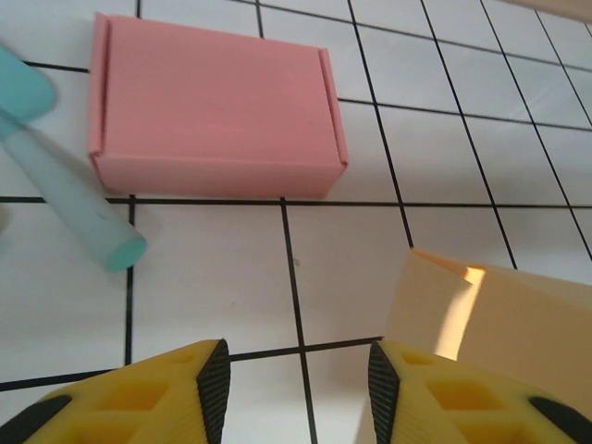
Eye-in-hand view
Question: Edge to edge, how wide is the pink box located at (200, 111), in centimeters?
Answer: 15.3 centimeters

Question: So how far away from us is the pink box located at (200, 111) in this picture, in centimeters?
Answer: 22.0 centimeters

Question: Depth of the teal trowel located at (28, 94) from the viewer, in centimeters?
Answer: 22.5 centimeters

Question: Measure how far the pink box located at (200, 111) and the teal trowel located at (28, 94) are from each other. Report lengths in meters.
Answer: 0.109 meters

